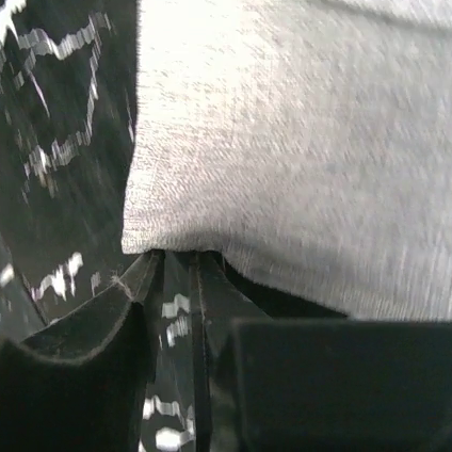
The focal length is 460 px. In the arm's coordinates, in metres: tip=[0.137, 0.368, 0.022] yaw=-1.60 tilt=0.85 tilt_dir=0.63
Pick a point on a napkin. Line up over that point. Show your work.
Napkin: at (385, 112)
Where the gripper would land: (183, 251)
Error right in the picture ≈ 0.060 m
Error up in the picture ≈ 0.047 m
Picture right, in the arm's axes = (cos(yaw), sin(yaw)) = (cos(-1.60), sin(-1.60)) = (-0.029, -1.000)
Picture up, in the arm's axes = (-sin(yaw), cos(yaw)) = (1.000, -0.029)
Move = error right × picture right + error up × picture up = 0.060 × (-0.029, -1.000) + 0.047 × (1.000, -0.029) = (0.045, -0.061) m
New position = tip + move = (0.137, 0.368) + (0.045, -0.061) = (0.182, 0.307) m
Distance to move = √(0.045² + (-0.061)²) = 0.076 m
Lined up before moving (within 0.02 m)? 0.076 ≥ 0.02, so no
